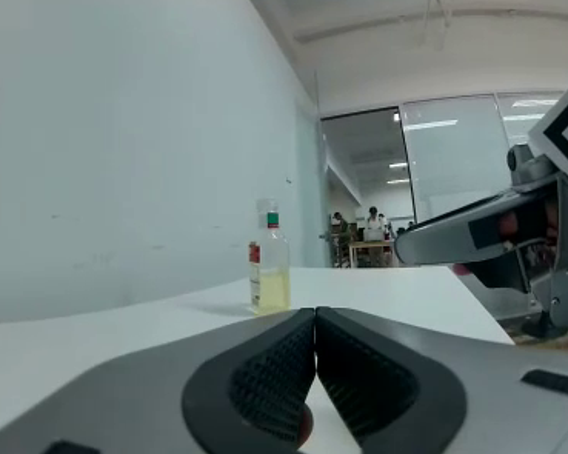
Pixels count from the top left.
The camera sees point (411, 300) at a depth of 0.38 m.
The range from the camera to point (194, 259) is 0.76 m.
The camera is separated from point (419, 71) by 1.84 m.
